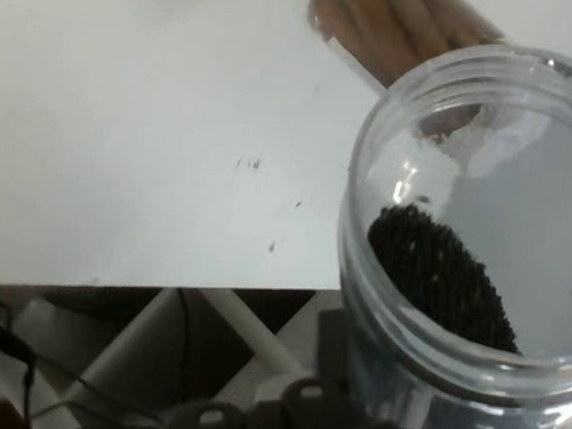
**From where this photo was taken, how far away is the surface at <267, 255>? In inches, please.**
It's roughly 25.3 inches from the lens.

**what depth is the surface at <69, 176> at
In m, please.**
Looks like 0.396 meters.

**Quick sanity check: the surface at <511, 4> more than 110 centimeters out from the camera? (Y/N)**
N

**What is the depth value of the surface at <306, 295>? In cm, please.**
133.7 centimeters, roughly.

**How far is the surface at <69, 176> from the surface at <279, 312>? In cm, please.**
They're about 98.8 centimeters apart.

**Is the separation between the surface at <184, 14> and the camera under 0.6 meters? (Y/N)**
Y

